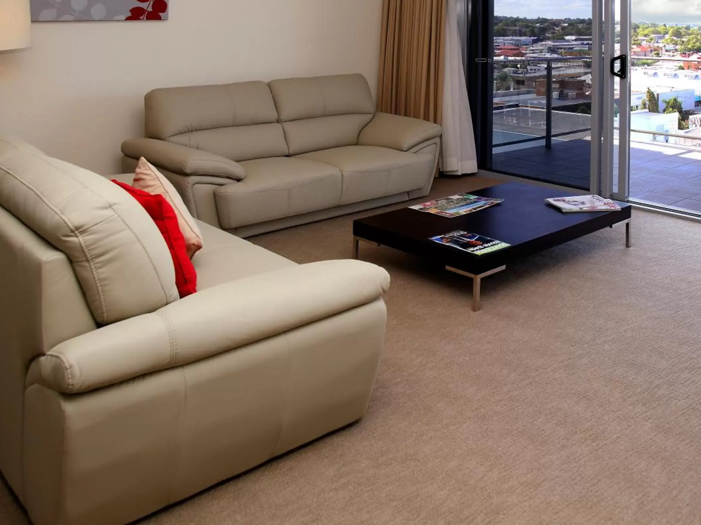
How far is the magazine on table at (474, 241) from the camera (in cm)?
383.6
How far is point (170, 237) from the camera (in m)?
2.537
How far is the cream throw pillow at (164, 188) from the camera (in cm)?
315.8
